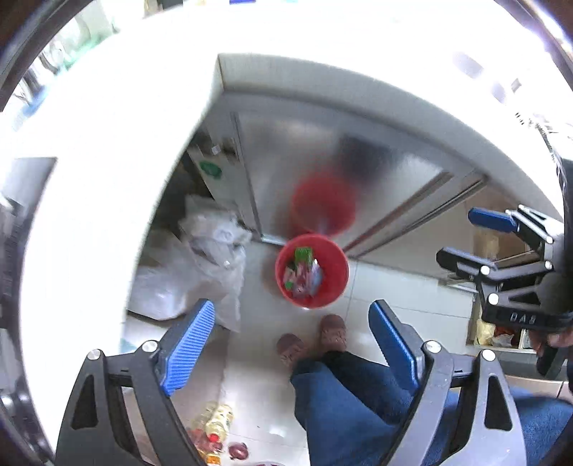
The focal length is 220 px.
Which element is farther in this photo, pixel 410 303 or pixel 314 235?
pixel 410 303

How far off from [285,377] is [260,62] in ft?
2.933

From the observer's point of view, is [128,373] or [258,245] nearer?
[128,373]

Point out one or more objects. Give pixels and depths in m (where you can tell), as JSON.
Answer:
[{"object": "red bucket", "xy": [311, 271], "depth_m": 0.708}, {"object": "white countertop", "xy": [107, 150]}]

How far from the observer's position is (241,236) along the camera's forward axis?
2.305ft

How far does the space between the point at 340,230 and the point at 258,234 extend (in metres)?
0.326

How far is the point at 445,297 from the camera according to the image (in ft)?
2.799

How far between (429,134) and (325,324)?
712 mm

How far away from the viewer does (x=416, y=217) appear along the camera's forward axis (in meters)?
0.374

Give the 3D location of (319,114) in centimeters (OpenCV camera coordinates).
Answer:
(3.3, -13.5, 20.6)

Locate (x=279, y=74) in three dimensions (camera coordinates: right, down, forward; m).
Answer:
(-0.008, -0.154, 0.160)

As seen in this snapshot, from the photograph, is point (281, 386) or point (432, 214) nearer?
point (432, 214)

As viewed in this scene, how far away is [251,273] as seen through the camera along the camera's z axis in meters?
0.820

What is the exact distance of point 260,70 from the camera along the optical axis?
0.517 ft

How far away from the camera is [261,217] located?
617mm

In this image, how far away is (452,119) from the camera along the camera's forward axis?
0.465ft

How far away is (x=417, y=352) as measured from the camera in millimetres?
66

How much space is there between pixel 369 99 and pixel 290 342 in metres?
0.740
